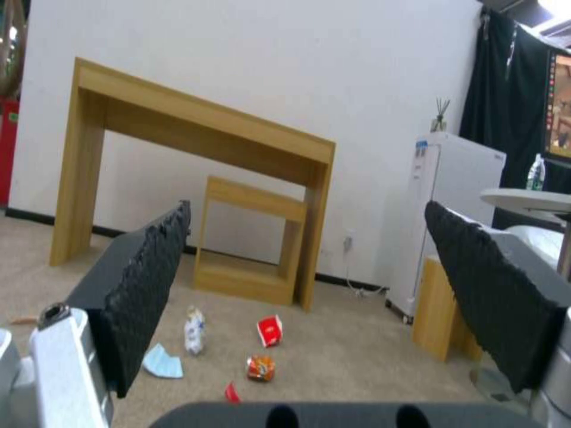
From where the picture was taken, the point at (532, 238) is about 7.1 feet away.
From where the picture was taken, the point at (109, 217) is about 6.4 feet away.
From where the picture was taken, the point at (357, 26) is about 7.2 feet away.
From where the picture was taken, the point at (481, 167) is about 6.2 feet away.
From where the picture was taken, the point at (2, 56) is about 6.5 feet away.
From where the picture was taken, the point at (76, 266) is about 4.6 feet away.
The picture puts the point at (300, 80) at a depth of 7.0 feet.
